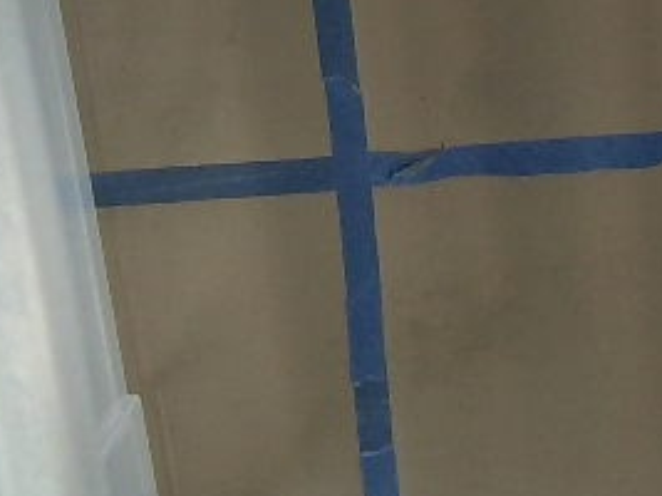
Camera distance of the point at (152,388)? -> approx. 0.348 m
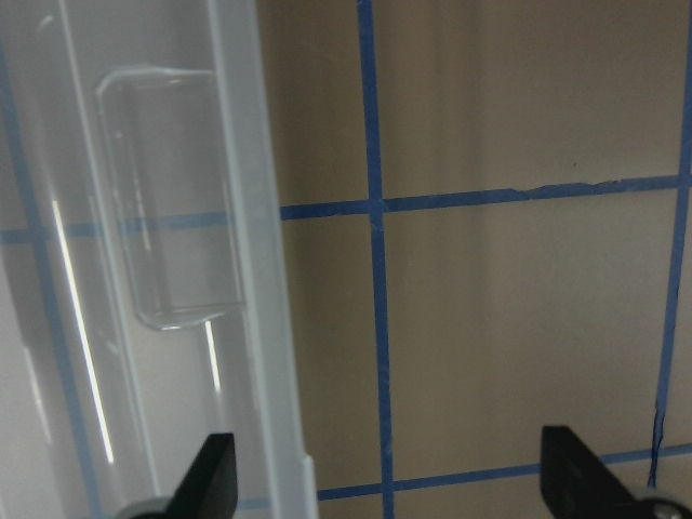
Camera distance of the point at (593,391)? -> approx. 0.411 m
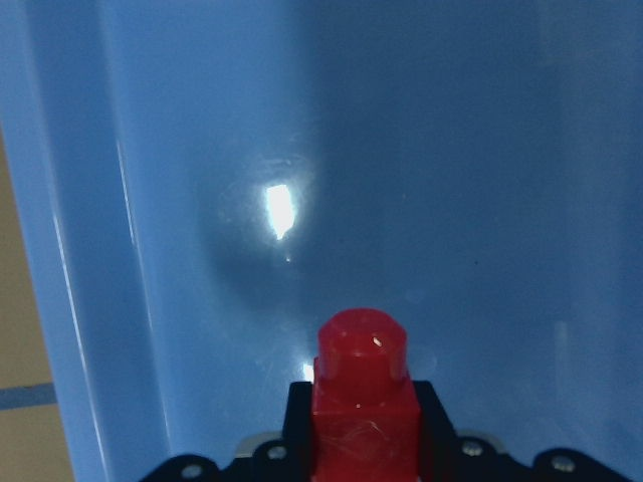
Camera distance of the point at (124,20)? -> approx. 0.162 m
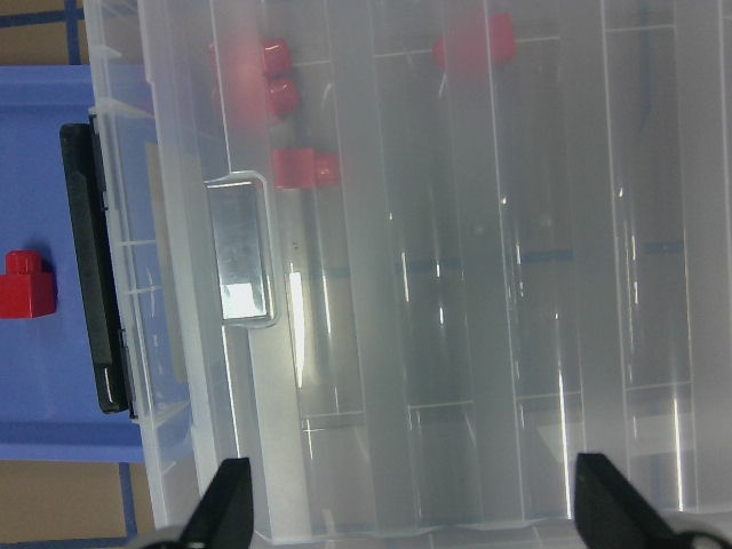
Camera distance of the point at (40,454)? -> approx. 0.470 m
